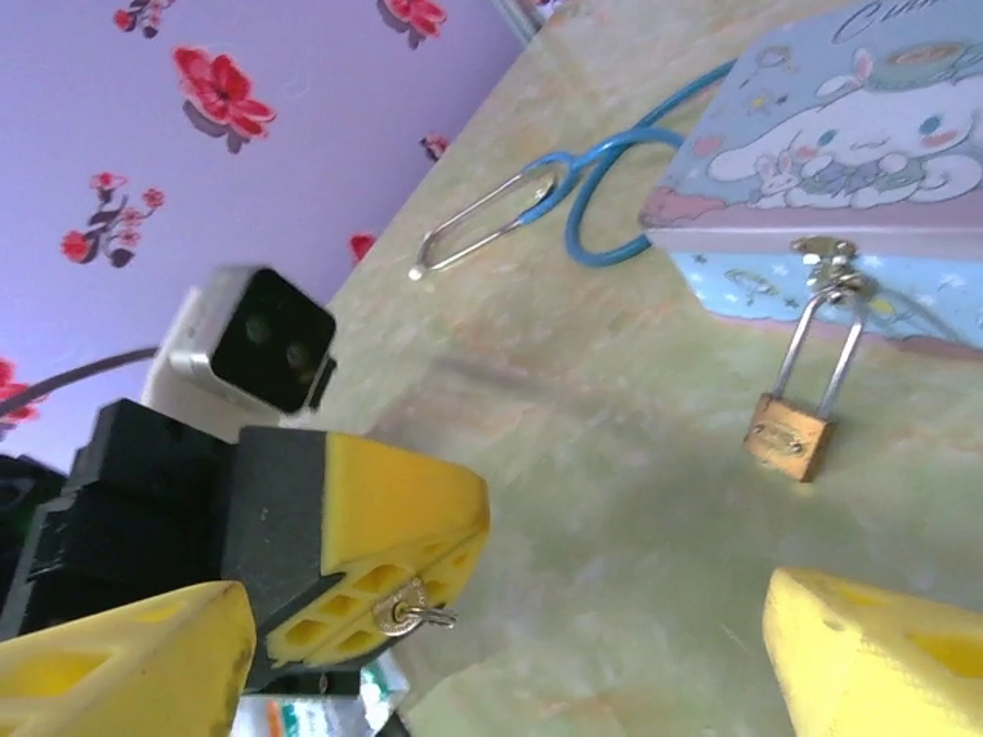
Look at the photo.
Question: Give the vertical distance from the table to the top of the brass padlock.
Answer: About 0.021 metres.

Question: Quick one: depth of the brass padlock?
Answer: About 0.228 metres.

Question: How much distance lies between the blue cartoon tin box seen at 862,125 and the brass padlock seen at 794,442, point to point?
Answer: About 0.121 metres.

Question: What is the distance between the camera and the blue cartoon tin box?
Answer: About 0.218 metres.

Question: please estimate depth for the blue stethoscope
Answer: About 0.509 metres.

